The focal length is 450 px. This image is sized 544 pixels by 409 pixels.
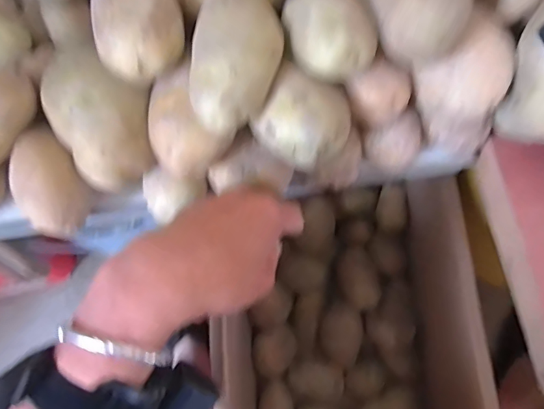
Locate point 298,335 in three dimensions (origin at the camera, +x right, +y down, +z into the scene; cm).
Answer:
(4.1, 20.0, 69.2)

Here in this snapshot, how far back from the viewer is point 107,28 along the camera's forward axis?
0.289m

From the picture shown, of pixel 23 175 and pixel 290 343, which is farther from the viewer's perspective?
pixel 290 343

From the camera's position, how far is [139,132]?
1.065 ft

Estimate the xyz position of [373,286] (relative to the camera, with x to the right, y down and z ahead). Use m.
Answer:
(0.145, 0.116, 0.640)

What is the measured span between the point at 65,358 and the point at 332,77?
0.711ft

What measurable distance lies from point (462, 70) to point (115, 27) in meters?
0.222

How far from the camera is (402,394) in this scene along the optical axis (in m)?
0.632

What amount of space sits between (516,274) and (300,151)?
0.207m

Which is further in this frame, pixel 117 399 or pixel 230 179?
pixel 230 179

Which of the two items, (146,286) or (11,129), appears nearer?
(146,286)

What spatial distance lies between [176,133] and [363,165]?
1.337 ft

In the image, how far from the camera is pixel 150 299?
225mm

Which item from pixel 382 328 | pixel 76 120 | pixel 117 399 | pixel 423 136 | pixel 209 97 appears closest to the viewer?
pixel 117 399

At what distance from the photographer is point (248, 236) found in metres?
0.263

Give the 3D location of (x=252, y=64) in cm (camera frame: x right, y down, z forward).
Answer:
(-1.1, -8.2, 26.8)

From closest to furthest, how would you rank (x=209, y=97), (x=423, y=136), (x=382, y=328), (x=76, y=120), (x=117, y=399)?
(x=117, y=399)
(x=209, y=97)
(x=76, y=120)
(x=423, y=136)
(x=382, y=328)

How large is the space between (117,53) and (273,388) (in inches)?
20.89

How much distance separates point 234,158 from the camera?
336mm

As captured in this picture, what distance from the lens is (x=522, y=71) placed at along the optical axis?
0.984 feet

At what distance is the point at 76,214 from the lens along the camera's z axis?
0.348 metres

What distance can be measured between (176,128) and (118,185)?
0.230 ft

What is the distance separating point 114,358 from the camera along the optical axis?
0.219m
